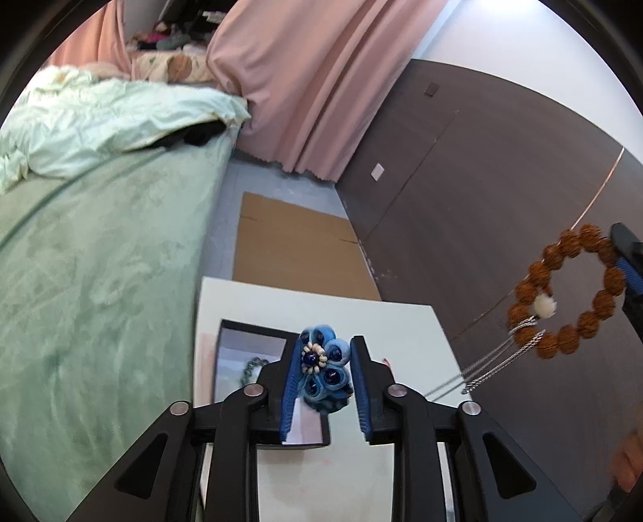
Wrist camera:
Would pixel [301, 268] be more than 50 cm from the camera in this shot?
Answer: yes
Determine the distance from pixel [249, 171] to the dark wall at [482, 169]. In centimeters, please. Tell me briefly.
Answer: Just about 133 cm.
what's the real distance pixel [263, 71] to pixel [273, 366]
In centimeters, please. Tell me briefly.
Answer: Estimated: 156 cm.
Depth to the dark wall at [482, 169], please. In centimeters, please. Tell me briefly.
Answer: I'd estimate 73 cm.
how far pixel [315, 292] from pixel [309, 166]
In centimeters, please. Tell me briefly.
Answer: My estimate is 103 cm.
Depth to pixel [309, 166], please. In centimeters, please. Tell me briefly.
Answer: 160 cm.
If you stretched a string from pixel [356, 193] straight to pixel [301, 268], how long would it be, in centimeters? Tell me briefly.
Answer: Roughly 75 cm.
